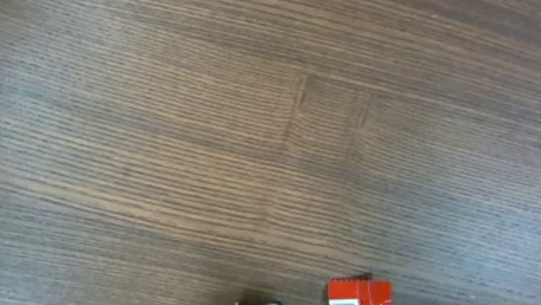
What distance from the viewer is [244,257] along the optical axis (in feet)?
0.79

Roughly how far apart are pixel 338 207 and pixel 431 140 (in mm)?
64

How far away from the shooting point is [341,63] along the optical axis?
24.7 cm

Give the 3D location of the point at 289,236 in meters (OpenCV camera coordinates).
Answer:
(0.010, 0.046, 0.247)

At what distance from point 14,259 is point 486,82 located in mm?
273

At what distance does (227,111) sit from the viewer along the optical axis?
0.24 metres

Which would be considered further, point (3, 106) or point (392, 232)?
point (392, 232)

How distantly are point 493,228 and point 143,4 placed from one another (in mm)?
231

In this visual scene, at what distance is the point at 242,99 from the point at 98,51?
77 millimetres

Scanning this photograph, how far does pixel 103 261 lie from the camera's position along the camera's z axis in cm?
22.6

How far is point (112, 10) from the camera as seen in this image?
22.0cm

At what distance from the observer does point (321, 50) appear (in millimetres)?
245

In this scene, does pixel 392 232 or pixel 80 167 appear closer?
pixel 80 167

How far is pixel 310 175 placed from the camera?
0.811 ft

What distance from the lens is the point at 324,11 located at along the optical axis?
244 millimetres

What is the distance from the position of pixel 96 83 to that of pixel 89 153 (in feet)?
0.12

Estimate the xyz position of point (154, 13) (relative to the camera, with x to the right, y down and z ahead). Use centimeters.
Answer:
(-5.9, -7.0, 22.5)

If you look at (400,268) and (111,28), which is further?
(400,268)

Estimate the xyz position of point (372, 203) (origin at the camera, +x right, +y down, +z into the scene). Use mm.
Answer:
(56, 28, 256)

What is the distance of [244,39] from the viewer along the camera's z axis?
0.23 m

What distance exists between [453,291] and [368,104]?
121mm
